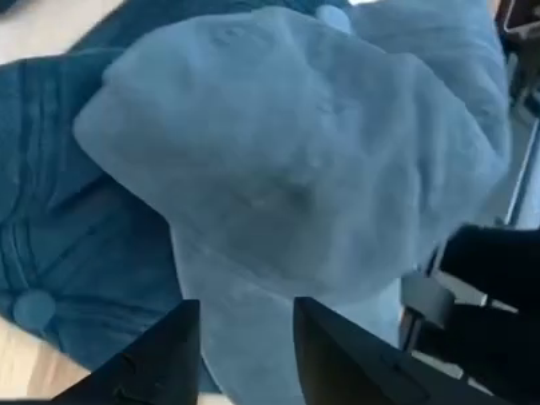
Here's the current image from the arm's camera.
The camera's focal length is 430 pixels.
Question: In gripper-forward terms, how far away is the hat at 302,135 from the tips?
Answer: 44 mm.

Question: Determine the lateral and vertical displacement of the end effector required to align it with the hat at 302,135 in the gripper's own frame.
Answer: 19 mm right; 41 mm up.

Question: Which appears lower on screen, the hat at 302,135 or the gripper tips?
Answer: The gripper tips.

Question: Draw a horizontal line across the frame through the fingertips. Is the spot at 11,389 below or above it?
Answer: Below.

